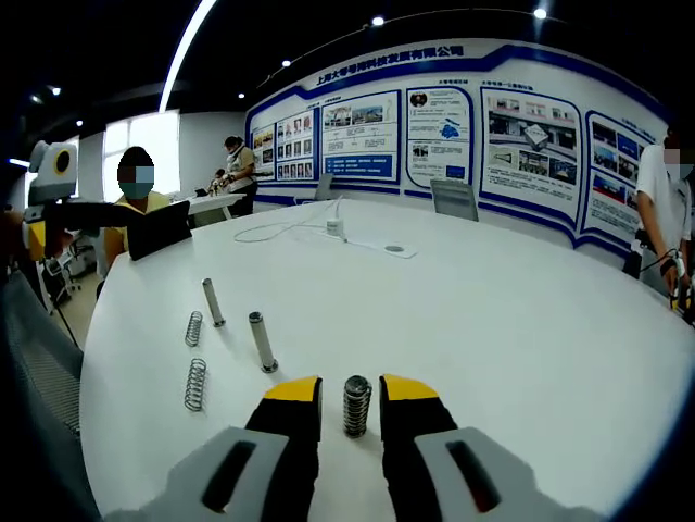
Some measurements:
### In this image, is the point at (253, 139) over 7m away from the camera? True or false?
False

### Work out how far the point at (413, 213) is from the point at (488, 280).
About 0.59m

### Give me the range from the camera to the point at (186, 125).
About 2.96m

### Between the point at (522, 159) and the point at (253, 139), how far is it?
About 4.52m

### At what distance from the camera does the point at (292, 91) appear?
About 2.74m

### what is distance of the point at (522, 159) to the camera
About 1.35m

